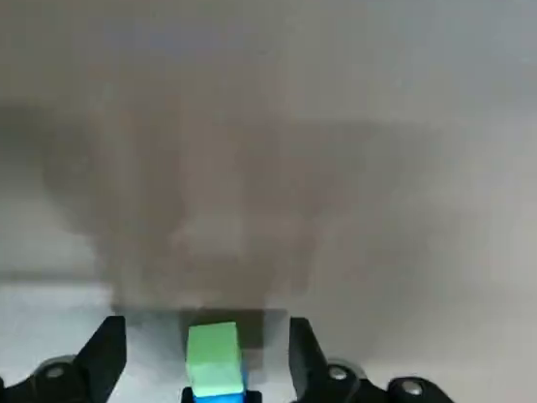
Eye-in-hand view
> Exercise: find the lateral displacement from the fingertips to the green cube at (x=213, y=352). I need it in cm.
0.3 cm to the right.
